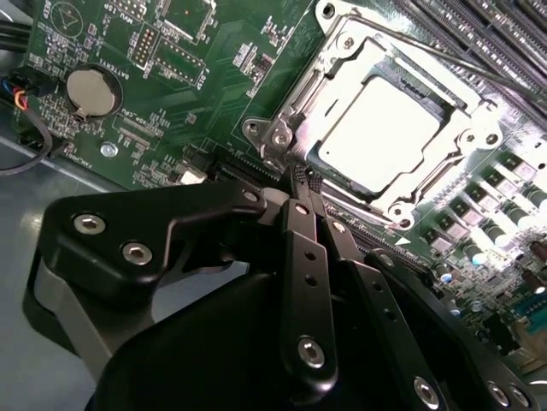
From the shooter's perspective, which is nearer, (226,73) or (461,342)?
(461,342)

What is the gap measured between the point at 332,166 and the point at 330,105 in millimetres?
28

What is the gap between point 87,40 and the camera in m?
0.136

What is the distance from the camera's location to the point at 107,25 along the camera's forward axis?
133mm

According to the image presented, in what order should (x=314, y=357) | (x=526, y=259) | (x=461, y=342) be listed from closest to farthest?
(x=314, y=357)
(x=461, y=342)
(x=526, y=259)

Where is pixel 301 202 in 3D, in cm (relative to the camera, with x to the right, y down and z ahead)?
(1.1, 0.0, 12.8)

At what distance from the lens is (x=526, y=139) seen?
0.505ft

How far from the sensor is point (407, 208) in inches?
6.62

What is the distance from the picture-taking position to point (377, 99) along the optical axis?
13.9 centimetres

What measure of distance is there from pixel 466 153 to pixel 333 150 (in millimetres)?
61

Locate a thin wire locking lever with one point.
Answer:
(411, 41)

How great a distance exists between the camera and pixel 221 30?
13.3 cm

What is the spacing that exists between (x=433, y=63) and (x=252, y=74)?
74mm

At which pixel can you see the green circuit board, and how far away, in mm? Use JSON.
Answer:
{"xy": [189, 95], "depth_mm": 147}

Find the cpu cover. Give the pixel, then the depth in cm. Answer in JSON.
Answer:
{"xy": [466, 128], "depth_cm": 14.6}

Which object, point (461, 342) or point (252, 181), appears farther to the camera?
point (252, 181)

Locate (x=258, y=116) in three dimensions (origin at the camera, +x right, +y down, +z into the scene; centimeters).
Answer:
(-0.6, -3.9, 15.1)

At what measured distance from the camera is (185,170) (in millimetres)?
149

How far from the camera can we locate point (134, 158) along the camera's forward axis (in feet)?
0.536

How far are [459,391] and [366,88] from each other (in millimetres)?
108
